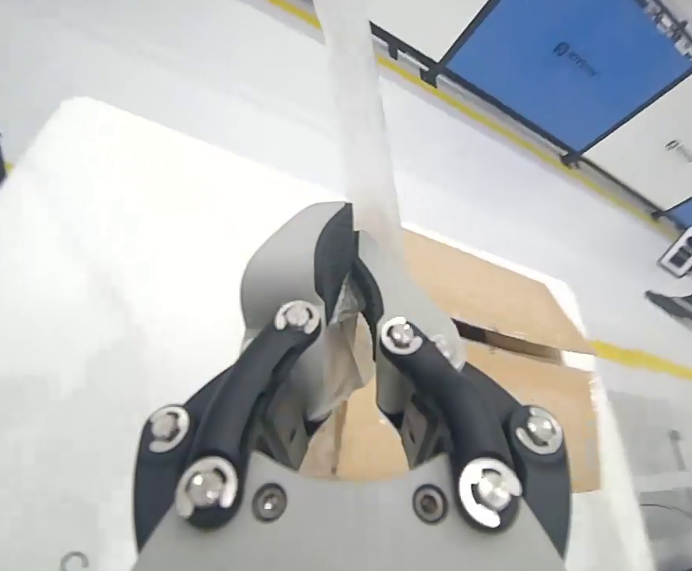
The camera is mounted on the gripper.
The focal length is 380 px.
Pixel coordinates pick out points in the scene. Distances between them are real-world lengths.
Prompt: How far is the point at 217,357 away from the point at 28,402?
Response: Roughly 16.5 cm

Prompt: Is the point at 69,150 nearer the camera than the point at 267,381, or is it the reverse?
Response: The point at 267,381

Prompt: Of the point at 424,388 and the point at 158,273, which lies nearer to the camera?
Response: The point at 424,388

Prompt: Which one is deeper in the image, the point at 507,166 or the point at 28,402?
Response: The point at 507,166

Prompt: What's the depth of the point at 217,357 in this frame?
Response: Roughly 42.6 cm

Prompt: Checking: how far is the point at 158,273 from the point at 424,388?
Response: Roughly 41.3 cm

